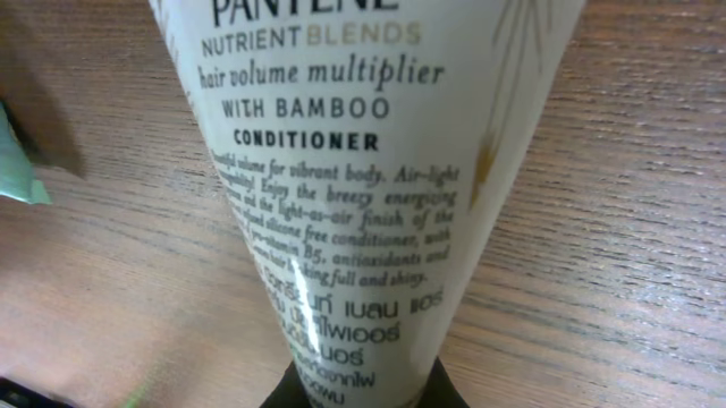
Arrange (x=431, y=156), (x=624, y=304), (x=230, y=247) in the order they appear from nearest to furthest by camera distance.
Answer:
(x=431, y=156) < (x=624, y=304) < (x=230, y=247)

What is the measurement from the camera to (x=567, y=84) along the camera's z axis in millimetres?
76

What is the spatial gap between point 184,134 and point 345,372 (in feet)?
0.322

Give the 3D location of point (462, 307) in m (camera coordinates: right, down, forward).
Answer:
(0.033, 0.034, 0.120)

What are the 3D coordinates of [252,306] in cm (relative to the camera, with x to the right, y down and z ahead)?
(-4.8, 4.7, 16.5)

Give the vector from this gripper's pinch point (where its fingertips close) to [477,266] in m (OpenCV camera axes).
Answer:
(0.035, -0.016, 0.014)

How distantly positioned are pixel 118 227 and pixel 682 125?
203 mm

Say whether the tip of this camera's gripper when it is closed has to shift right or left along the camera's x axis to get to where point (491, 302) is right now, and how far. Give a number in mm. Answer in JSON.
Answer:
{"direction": "right", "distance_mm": 41}

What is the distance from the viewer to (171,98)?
0.381ft

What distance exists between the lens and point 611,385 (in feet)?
0.377

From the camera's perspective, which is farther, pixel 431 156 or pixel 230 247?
pixel 230 247

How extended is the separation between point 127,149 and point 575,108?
0.146m

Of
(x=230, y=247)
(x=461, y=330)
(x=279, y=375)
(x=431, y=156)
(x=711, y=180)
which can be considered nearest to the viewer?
(x=431, y=156)

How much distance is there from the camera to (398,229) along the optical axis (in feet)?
0.172

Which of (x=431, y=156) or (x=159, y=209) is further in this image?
(x=159, y=209)

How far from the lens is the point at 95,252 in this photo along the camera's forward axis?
191 mm

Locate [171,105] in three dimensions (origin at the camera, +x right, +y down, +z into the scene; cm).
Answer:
(-6.1, -3.1, 11.8)

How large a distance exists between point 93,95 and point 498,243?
14.4cm

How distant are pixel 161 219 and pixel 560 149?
14.8 centimetres

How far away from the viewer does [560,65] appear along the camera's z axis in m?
0.074

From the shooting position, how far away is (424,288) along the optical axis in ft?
0.188

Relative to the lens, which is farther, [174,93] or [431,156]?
[174,93]

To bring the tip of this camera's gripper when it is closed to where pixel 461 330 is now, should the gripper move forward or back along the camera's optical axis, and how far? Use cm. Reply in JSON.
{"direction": "forward", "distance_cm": 3.1}

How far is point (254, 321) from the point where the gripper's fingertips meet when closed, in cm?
9.3

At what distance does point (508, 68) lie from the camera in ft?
0.161

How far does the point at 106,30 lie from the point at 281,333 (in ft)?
0.437

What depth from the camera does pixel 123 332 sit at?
23.8 centimetres
